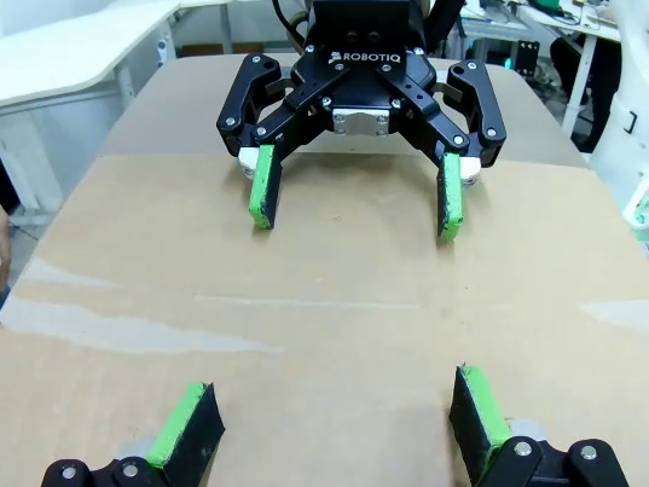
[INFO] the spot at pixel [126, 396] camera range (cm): 15.0
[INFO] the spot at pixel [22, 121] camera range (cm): 135.0
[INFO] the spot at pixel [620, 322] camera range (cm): 17.4
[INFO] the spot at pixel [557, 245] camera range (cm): 21.2
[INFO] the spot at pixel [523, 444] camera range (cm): 8.7
